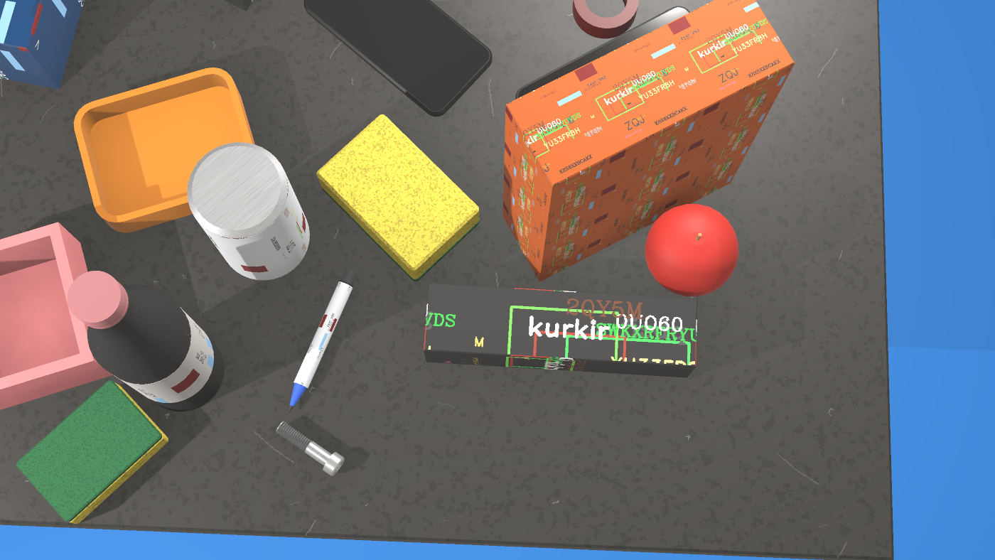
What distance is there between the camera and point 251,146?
917 millimetres

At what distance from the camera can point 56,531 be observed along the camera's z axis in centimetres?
170.1

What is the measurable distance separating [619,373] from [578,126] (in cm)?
25.4

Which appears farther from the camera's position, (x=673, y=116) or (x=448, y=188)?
(x=448, y=188)

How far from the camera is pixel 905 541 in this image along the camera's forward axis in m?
1.702

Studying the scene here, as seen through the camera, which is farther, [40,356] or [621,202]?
[40,356]

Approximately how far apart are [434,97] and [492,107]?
0.044m

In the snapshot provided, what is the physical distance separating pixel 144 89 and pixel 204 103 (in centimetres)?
4.6

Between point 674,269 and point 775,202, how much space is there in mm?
118

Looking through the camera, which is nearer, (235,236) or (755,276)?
(235,236)

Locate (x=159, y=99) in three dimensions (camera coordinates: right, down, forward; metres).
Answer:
(-0.254, -0.136, 1.043)

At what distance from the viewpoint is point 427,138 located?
3.433 ft

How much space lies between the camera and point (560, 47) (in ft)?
3.493

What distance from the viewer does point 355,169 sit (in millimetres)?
1004

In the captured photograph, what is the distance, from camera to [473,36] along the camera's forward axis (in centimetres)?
105.9

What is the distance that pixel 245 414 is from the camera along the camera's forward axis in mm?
995

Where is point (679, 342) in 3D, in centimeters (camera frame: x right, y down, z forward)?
(12.6, 4.4, 96.3)
